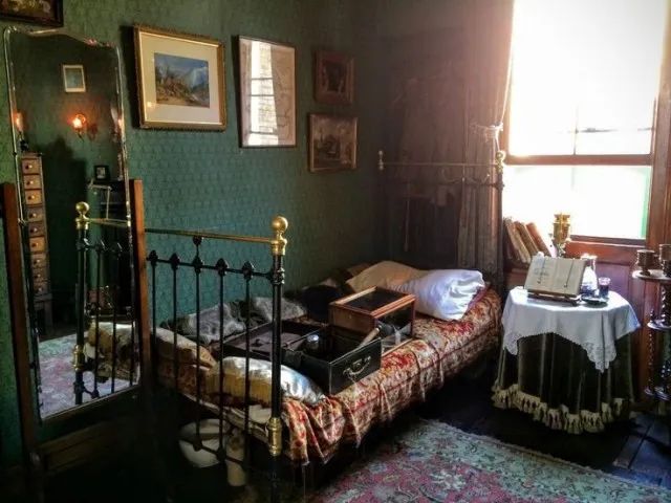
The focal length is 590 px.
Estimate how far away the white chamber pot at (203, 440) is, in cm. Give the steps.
Endpoints: (178, 439), (226, 438)
Real span ≈ 22.4 cm
Span in the image = sqrt((226 - 178)^2 + (439 - 438)^2) = 48 px
Depth = focal length * real span / span in the image = 590 * 22.4 / 48 = 275.3 cm
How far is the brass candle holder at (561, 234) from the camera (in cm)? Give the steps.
Endpoints: (562, 212), (559, 256)
Real span ≈ 25.8 cm
Span in the image = sqrt((562 - 559)^2 + (256 - 212)^2) = 44 px
Depth = focal length * real span / span in the image = 590 * 25.8 / 44 = 346.0 cm
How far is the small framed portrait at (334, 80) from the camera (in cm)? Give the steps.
Endpoints: (334, 51), (334, 104)
Real span ≈ 35.7 cm
Span in the image = 104 - 51 = 53 px
Depth = focal length * real span / span in the image = 590 * 35.7 / 53 = 397.4 cm
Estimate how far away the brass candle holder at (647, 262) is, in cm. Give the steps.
Endpoints: (646, 249), (646, 275)
Real span ≈ 13.8 cm
Span in the image = 275 - 249 = 26 px
Depth = focal length * real span / span in the image = 590 * 13.8 / 26 = 313.2 cm
